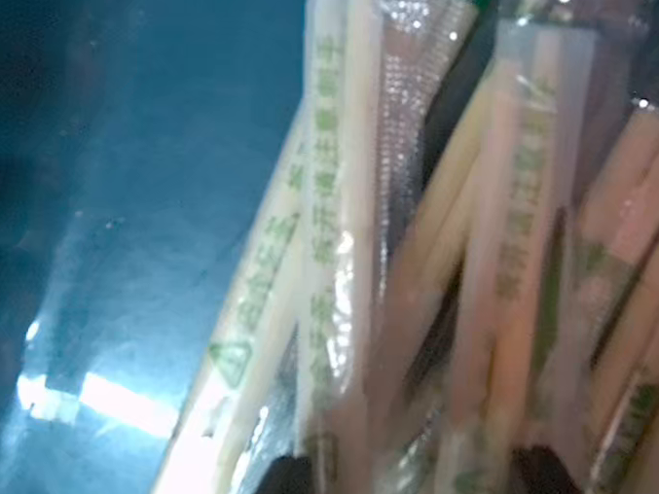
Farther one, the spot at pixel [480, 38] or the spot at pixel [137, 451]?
The spot at pixel [137, 451] is the farther one.

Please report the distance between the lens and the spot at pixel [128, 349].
The camera is 12.2cm from the spot at pixel [128, 349].

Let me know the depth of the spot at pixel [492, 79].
Roughly 8.9cm.

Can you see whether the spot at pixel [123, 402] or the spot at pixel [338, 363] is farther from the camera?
The spot at pixel [123, 402], it's more distant.

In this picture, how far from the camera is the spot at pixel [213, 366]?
The camera is 11.1cm from the spot at pixel [213, 366].

